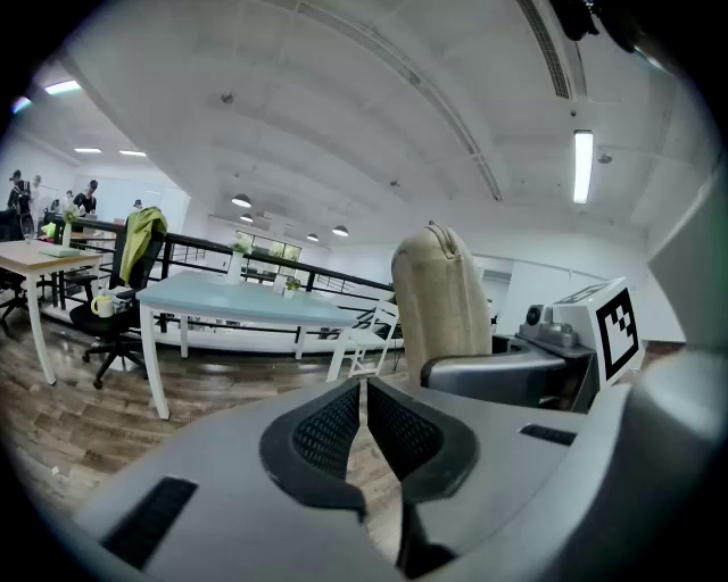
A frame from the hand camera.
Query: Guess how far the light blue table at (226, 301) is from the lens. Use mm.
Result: Around 720 millimeters.
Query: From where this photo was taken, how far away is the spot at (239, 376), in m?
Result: 1.173 meters or so.
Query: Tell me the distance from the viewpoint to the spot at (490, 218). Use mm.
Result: Roughly 2987 millimeters.
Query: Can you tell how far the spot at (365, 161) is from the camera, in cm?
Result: Somewhere near 333.1 centimeters.
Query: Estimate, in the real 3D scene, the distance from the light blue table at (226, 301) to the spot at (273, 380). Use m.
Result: Looks like 0.933 meters.
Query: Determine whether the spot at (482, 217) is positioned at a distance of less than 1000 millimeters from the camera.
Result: no
